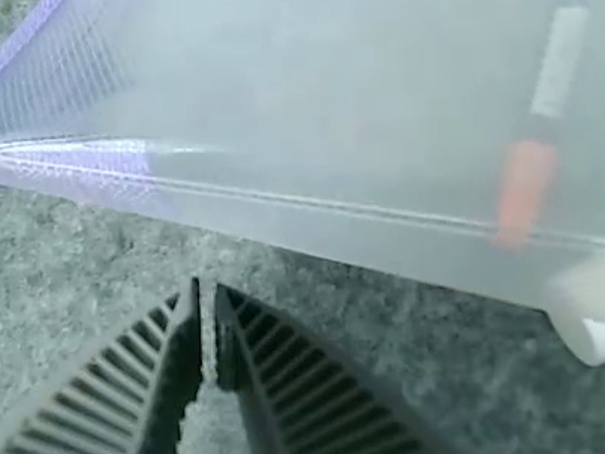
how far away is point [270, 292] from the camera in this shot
around 16.9 centimeters
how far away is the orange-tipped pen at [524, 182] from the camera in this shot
around 16.4 centimeters
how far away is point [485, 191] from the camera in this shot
around 16.5 centimeters
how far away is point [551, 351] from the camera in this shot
around 15.9 centimeters
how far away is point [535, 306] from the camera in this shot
around 16.0 centimeters
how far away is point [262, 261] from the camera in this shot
around 17.0 centimeters
